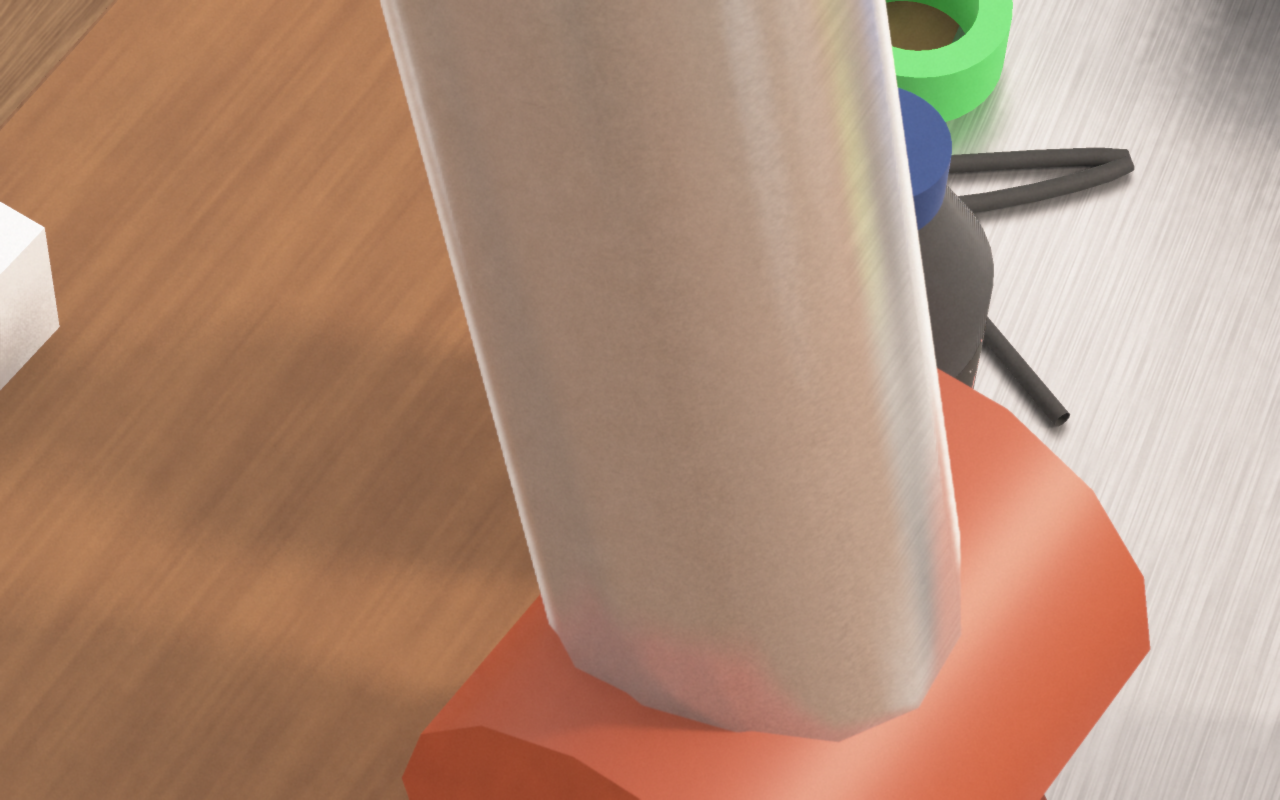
In terms of distance from the camera, does the surface at 899,8 exceed the surface at 569,328? True or false?
Answer: true
How far away does the surface at 458,339 sit from the point where this was shot?
Answer: 901 millimetres from the camera.
What is the depth value of the surface at 355,548?
Answer: Roughly 868 millimetres from the viewpoint.
How far is the surface at 442,131 from the surface at 899,8?
Answer: approx 399 millimetres
Give an estimate of the distance between the surface at 707,398 and the surface at 355,548.
Answer: It comes to 275 millimetres.
How far off is the surface at 442,131 from whoever took this picture?
Answer: 581 millimetres.
Guess how far the surface at 779,235 is from the lens.
Answer: Close to 585 millimetres.
